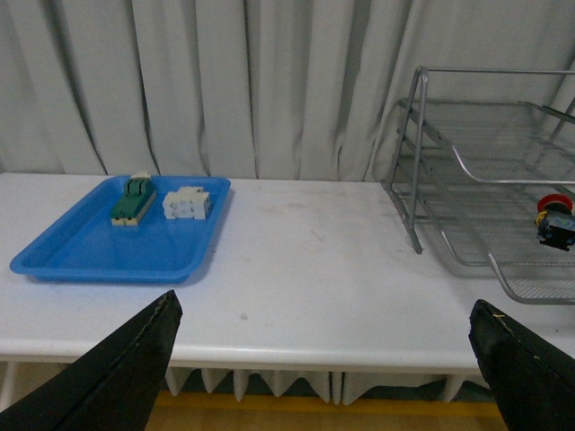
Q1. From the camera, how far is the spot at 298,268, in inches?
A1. Looking through the camera, the spot at 298,268 is about 21.3 inches away.

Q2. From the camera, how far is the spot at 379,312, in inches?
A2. Looking through the camera, the spot at 379,312 is about 18.2 inches away.

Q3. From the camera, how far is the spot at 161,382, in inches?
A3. Looking through the camera, the spot at 161,382 is about 3.6 inches away.

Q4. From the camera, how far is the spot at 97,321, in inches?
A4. Looking through the camera, the spot at 97,321 is about 17.4 inches away.

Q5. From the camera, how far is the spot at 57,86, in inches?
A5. Looking through the camera, the spot at 57,86 is about 27.0 inches away.

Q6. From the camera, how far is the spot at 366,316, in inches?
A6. Looking through the camera, the spot at 366,316 is about 18.0 inches away.

